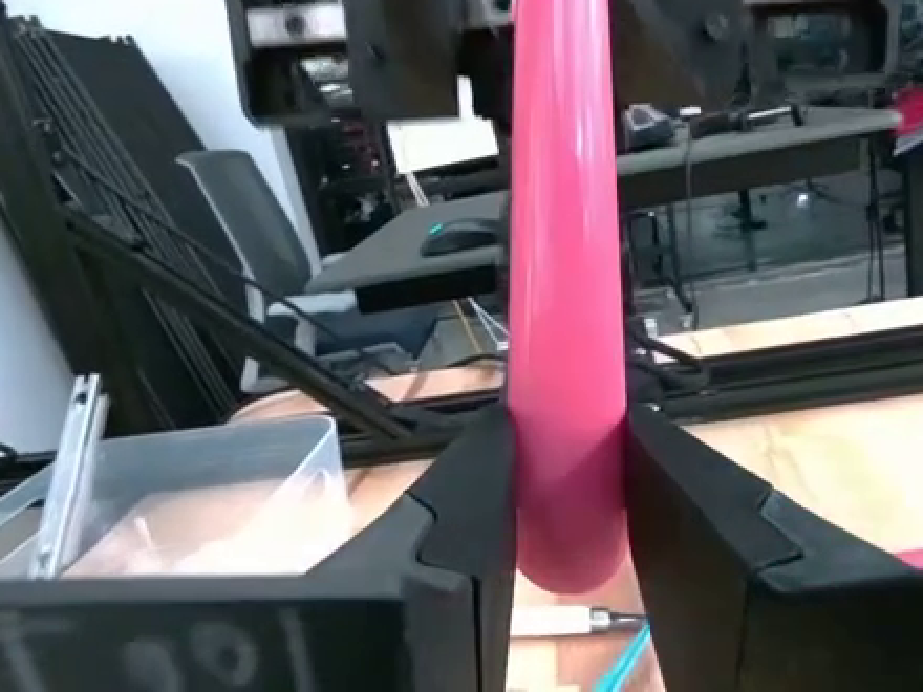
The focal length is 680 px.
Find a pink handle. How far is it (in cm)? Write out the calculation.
Location: (567, 342)
Endpoints: (510, 269), (619, 269)
Size in the image = 619 − 510 = 109 px
Real size ≈ 1.6 cm
Depth = focal length × real size ÷ size in the image = 680 × 1.6 ÷ 109 = 10.0 cm
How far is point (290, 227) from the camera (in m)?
2.273
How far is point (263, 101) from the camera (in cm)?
20.7
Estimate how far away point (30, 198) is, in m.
0.452
